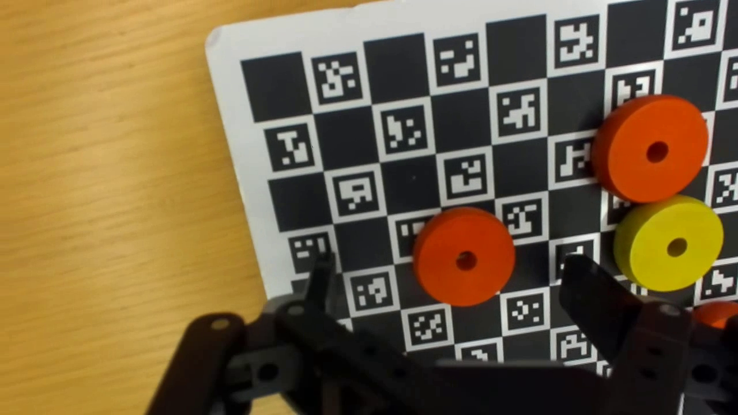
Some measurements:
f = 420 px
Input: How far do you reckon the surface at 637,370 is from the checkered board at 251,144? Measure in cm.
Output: approximately 12.5 cm
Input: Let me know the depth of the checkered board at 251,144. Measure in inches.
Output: approximately 5.7 in
